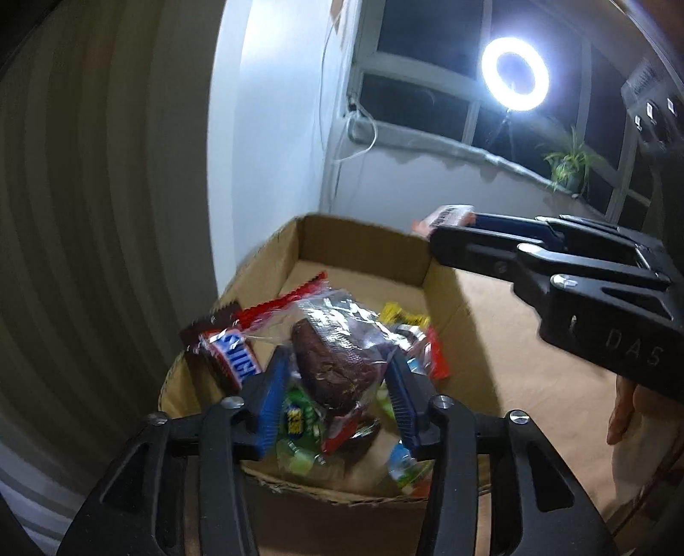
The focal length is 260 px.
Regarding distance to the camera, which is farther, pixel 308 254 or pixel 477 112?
pixel 477 112

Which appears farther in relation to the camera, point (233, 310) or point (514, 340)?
point (514, 340)

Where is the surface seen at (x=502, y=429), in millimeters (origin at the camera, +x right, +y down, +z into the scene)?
(53, 46, 62)

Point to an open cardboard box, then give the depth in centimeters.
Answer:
[364, 252], 30.3 centimeters

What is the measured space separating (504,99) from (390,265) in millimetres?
820

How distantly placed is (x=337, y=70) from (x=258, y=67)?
52.4cm

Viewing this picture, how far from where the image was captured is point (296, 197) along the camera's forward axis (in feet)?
1.336

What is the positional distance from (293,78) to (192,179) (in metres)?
0.204

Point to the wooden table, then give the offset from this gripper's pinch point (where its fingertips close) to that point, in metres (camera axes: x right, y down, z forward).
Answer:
(513, 364), offset (0.187, 0.049, 0.092)

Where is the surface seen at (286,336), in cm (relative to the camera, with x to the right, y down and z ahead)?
(-2.2, 2.3, 11.3)

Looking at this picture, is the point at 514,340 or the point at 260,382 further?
the point at 514,340

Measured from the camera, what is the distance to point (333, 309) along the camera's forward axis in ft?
0.383

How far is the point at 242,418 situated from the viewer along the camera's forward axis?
0.235 ft

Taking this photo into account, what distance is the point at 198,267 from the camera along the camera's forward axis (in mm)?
143

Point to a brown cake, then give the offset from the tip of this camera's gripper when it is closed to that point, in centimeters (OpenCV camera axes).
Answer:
(334,364), offset (-0.1, -0.3, -2.9)

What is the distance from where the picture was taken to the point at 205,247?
135 millimetres

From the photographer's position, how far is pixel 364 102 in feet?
3.970

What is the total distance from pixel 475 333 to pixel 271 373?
0.468 feet

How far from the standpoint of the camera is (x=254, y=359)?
141mm

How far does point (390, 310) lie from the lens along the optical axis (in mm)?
246
